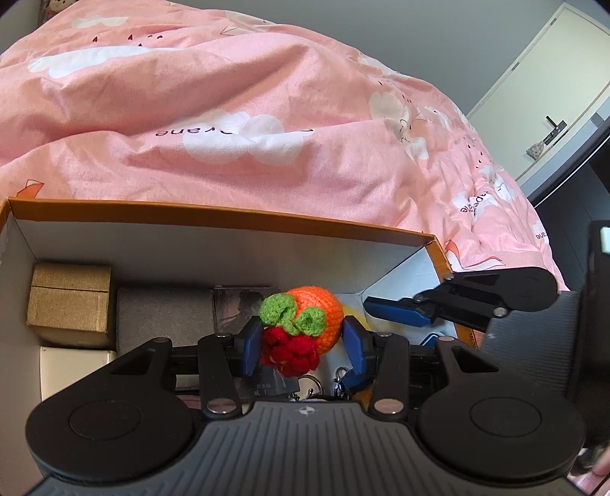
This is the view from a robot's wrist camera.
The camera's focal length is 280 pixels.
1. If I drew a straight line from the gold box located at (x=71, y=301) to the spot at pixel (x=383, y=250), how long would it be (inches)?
roughly 8.6 inches
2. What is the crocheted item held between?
The gripper's two jaws
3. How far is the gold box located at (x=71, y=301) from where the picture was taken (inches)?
roughly 4.9 inches
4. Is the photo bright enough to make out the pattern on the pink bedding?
Yes, the light is good enough to see the white shapes and dark lettering on it.
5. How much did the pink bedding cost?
The photo doesn't show what the bedding cost, so I can't tell.
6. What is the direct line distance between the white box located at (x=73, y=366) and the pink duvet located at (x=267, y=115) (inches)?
roughly 12.1 inches
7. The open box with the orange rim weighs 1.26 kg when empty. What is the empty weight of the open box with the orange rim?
1.26 kg
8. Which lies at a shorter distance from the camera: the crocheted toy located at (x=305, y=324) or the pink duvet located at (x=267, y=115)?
the crocheted toy
